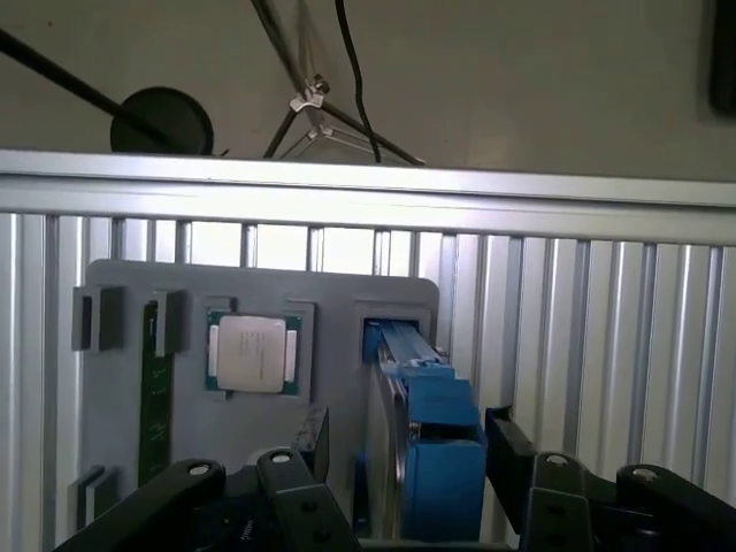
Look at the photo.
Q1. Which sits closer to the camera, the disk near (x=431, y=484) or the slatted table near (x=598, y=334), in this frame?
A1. The disk.

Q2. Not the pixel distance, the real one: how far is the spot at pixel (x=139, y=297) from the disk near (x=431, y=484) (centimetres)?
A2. 21.2 centimetres.

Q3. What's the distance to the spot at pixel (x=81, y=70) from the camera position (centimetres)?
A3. 107.3 centimetres.

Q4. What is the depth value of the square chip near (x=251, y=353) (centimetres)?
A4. 24.7 centimetres.

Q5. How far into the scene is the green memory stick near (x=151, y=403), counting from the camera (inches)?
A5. 9.6 inches.

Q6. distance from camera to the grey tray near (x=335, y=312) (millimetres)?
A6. 259 millimetres.

